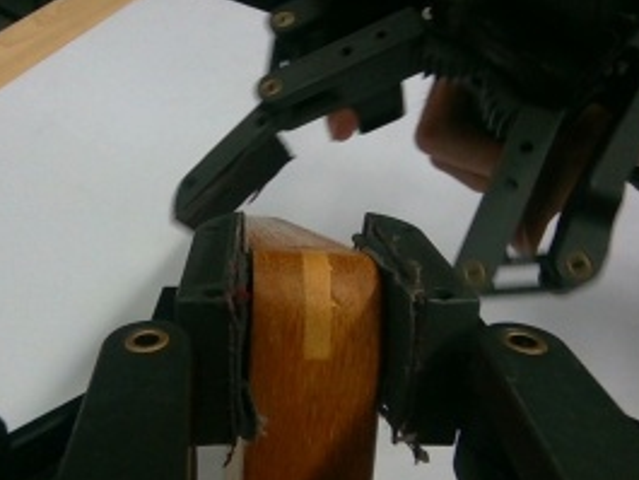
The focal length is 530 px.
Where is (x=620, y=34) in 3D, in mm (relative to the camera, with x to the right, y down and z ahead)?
(71, -49, 134)

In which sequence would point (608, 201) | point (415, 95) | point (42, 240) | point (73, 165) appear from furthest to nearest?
point (415, 95) > point (73, 165) > point (42, 240) > point (608, 201)

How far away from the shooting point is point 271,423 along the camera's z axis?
81 millimetres

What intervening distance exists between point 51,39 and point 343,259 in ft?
1.662

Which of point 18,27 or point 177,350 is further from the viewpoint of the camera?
point 18,27

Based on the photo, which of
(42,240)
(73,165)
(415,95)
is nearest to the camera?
(42,240)

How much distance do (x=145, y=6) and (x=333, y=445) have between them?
52.5 cm

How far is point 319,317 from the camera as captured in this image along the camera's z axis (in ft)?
0.268

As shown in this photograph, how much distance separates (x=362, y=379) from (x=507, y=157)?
79 millimetres

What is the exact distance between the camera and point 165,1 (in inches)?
20.19

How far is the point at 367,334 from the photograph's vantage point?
0.084m

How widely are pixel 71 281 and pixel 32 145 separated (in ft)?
0.423

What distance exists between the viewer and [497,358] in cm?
7.1

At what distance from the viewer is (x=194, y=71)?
0.446m

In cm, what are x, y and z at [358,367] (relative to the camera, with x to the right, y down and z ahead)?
(0.6, 2.0, 8.3)

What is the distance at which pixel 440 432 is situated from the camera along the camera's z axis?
0.082 meters

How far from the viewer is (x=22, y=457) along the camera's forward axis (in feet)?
0.199

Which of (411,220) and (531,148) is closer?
(531,148)

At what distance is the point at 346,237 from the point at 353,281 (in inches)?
10.56

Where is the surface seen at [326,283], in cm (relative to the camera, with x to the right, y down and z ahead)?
(0.1, 0.7, 8.4)

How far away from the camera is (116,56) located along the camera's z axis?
0.443 m

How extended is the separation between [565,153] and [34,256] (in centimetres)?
28.6

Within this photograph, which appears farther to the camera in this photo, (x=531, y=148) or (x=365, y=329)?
(x=531, y=148)
